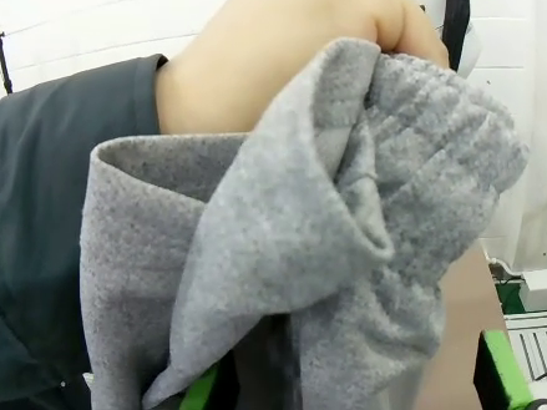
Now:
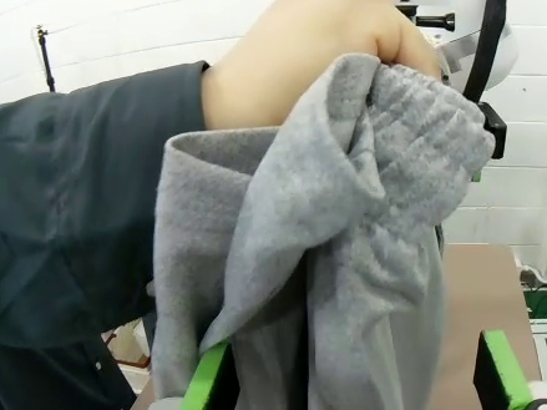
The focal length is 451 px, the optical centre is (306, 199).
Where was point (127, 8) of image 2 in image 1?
[84, 7]
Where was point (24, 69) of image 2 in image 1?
out of view
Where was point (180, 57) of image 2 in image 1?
[136, 54]
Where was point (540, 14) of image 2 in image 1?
[504, 6]
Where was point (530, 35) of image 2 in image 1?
[493, 28]
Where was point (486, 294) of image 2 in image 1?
[459, 292]
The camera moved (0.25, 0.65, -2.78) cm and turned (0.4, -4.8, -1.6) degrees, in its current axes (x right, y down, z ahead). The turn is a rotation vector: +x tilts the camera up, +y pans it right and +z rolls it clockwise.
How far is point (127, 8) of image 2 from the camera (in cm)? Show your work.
In image 1: (84, 7)
Lens distortion: too large to triangulate
Depth by eye ≈ 174.8 cm
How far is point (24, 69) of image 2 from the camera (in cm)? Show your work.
In image 1: out of view, so can't triangulate
Depth by eye ≈ 197.7 cm
